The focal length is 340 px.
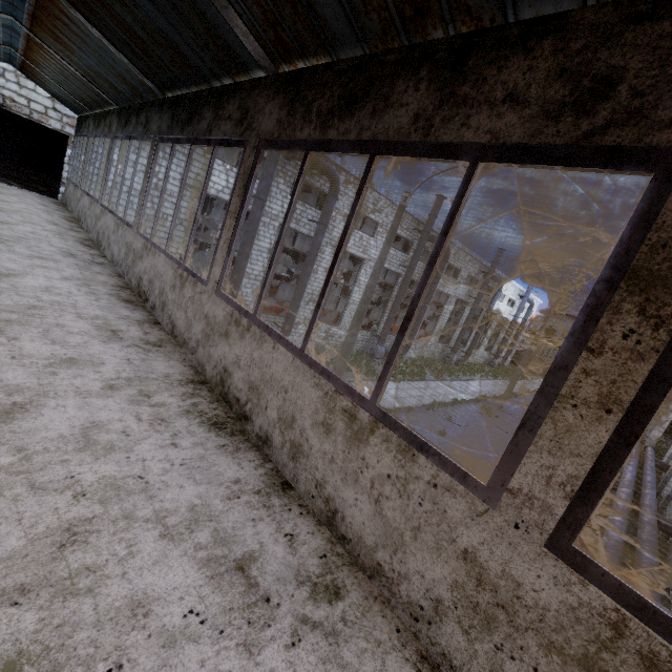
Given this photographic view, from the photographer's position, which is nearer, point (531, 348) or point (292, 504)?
point (292, 504)

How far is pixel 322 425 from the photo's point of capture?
2219mm

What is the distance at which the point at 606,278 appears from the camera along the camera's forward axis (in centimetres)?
128

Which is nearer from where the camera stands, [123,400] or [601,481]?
[601,481]

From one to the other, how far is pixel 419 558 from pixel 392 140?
2.33 meters

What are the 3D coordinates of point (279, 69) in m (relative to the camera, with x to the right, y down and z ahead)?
(-0.50, -2.35, 2.97)

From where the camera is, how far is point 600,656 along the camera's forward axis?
3.91ft

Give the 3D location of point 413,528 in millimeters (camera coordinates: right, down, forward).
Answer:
(395, 985, 1718)

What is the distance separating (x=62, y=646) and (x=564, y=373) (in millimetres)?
2097

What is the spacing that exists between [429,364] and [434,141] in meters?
30.5

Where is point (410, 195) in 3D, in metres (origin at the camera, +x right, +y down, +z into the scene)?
(2.37, -4.48, 10.75)

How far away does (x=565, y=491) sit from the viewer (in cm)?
130

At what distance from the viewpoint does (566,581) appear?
1274mm

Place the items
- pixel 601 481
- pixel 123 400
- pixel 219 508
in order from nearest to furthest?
pixel 601 481
pixel 219 508
pixel 123 400

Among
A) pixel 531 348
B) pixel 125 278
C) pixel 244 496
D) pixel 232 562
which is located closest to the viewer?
pixel 232 562

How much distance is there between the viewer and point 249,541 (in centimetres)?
183

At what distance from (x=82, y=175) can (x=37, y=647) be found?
11907 mm

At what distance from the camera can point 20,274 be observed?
166 inches

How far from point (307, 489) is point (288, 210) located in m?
2.11

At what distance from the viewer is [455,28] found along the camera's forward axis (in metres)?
1.81

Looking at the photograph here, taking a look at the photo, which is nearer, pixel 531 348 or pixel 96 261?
pixel 96 261

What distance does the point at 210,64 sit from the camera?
11.7ft

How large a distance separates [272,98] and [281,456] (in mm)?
3078
